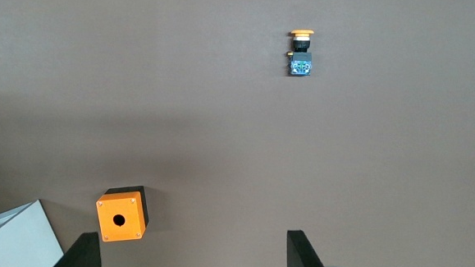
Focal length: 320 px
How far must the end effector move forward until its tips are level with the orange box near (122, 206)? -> The orange box: 38.4 cm.
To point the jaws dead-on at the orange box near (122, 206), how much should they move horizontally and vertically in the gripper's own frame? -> Move the gripper 14.8 cm left and 13.6 cm down.
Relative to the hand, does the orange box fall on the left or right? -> My answer: left.
